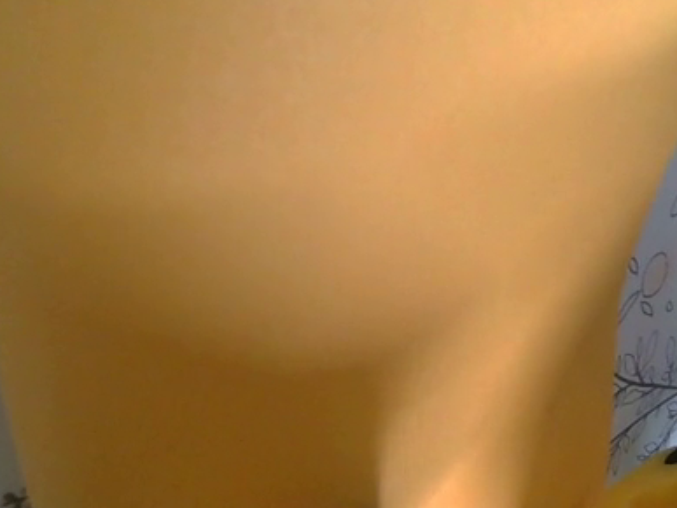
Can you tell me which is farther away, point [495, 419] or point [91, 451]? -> Point [495, 419].
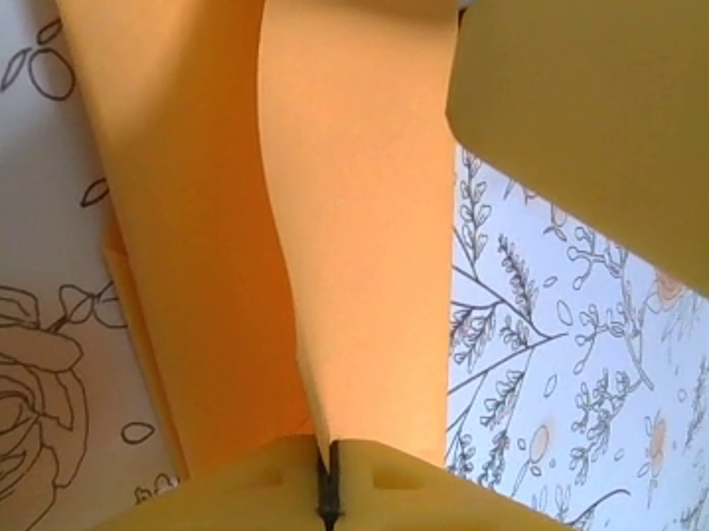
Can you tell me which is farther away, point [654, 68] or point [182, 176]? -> Point [182, 176].
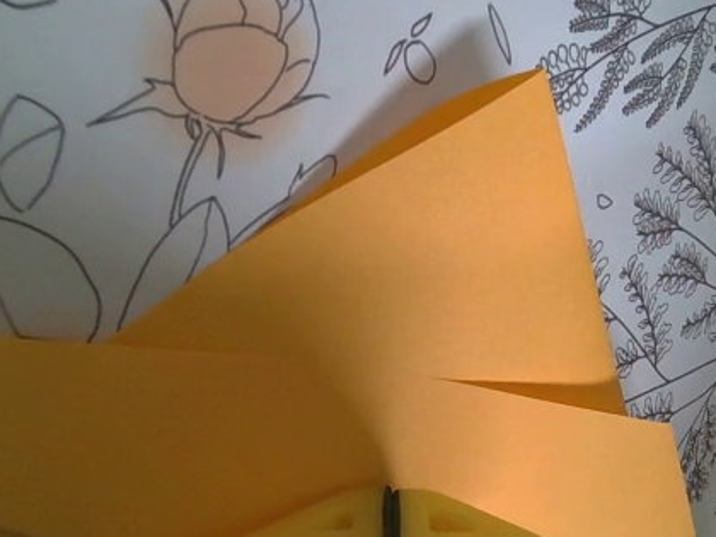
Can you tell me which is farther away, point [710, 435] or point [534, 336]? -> Point [710, 435].
